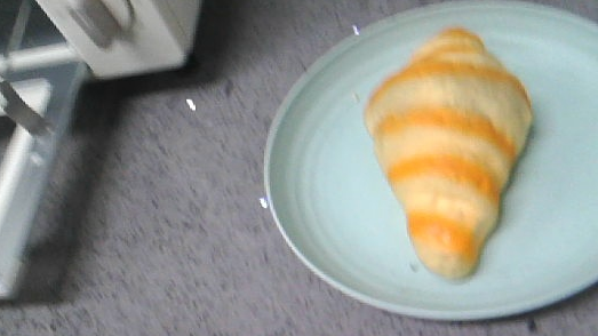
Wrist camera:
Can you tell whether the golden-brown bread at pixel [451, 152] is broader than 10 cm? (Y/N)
N
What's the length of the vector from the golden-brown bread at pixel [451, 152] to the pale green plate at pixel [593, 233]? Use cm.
Approximately 7.7 cm.
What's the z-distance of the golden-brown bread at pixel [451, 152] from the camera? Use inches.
10.3 in.
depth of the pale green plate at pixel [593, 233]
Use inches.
Around 10.4 in.
